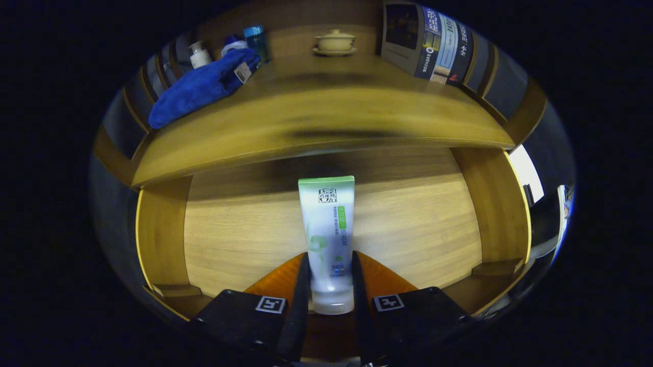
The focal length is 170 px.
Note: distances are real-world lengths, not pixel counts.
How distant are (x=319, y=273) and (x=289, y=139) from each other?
0.124 meters

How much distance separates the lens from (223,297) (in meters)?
0.053

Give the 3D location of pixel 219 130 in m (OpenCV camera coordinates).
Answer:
(-0.115, -0.070, 0.133)

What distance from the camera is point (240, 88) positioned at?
0.175m

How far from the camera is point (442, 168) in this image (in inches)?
9.40

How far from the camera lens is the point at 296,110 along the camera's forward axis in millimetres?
137

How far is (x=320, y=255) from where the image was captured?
119 mm

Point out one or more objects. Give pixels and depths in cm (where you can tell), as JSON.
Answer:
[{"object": "saucer", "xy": [334, 53]}, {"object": "pulled-out drawer", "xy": [418, 229], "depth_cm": 19.9}, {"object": "blue cloth", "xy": [198, 86]}]

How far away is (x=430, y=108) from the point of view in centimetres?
13.9

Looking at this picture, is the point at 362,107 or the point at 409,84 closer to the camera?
the point at 362,107

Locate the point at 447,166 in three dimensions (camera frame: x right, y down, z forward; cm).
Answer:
(20.3, -4.8, 24.1)

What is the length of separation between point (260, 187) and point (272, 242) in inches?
3.71

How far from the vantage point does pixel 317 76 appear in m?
0.171

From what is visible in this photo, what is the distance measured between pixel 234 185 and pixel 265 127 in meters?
0.155

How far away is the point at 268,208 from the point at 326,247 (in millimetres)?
132

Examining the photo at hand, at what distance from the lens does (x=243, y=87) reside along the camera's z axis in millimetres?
176
